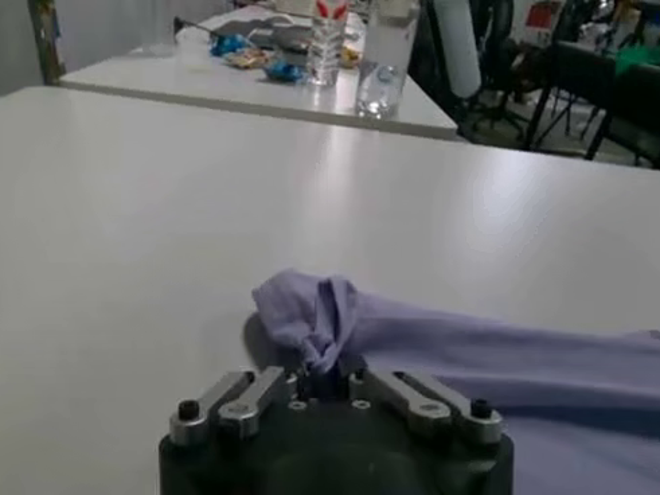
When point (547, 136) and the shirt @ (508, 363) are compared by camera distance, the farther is point (547, 136).
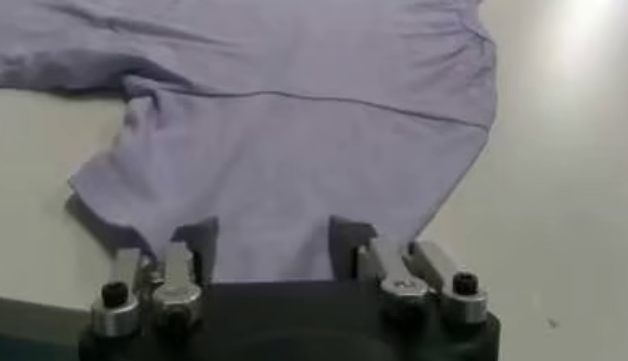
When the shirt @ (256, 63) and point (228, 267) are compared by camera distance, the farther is the shirt @ (256, 63).
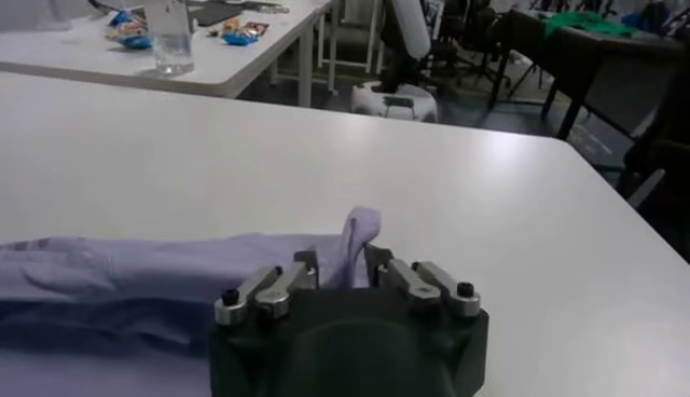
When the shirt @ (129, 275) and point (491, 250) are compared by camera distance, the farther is point (491, 250).
